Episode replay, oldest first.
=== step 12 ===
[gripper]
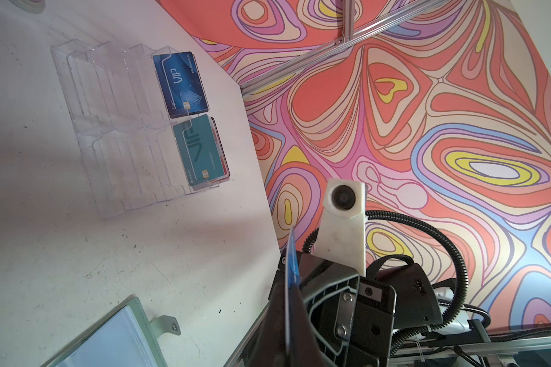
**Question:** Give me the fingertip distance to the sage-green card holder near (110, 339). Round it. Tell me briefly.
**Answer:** Looks like 25 centimetres.

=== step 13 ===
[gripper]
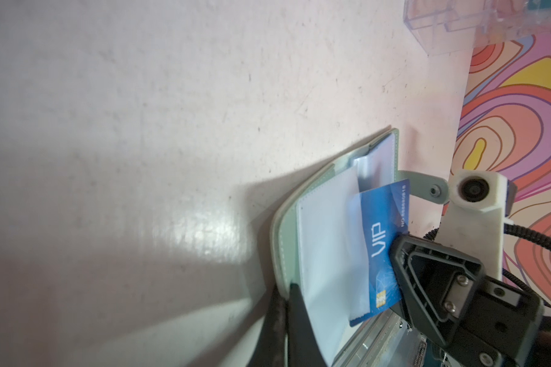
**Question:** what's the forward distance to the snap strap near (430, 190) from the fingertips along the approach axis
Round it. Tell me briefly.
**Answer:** 9 centimetres more.

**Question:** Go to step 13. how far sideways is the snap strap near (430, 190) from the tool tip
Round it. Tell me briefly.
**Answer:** Just about 13 centimetres to the right.

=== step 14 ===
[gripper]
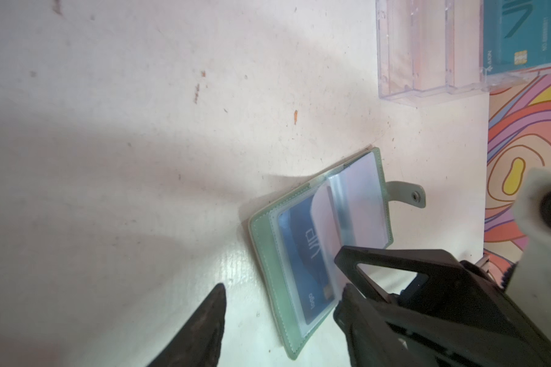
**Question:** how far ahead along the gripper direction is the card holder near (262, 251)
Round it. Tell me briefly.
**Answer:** About 4 centimetres along the axis.

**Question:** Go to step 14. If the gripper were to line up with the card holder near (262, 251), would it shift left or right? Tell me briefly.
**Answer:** Going by the photo, left.

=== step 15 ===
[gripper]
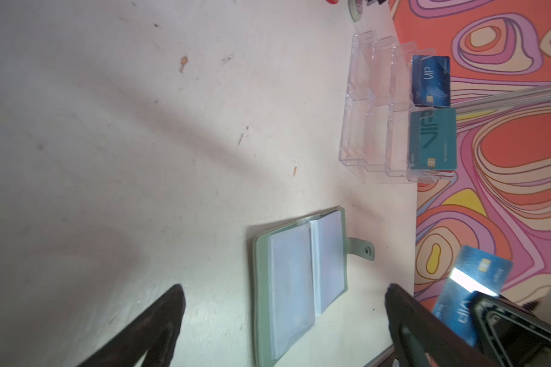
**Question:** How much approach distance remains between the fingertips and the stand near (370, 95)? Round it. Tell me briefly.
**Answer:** 26 centimetres ahead.

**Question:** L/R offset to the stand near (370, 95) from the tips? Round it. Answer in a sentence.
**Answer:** That's 13 centimetres to the right.

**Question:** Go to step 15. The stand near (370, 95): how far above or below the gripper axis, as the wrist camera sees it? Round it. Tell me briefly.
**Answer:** Roughly 6 centimetres up.

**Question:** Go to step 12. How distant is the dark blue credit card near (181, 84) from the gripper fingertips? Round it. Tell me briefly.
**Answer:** 32 centimetres, roughly.

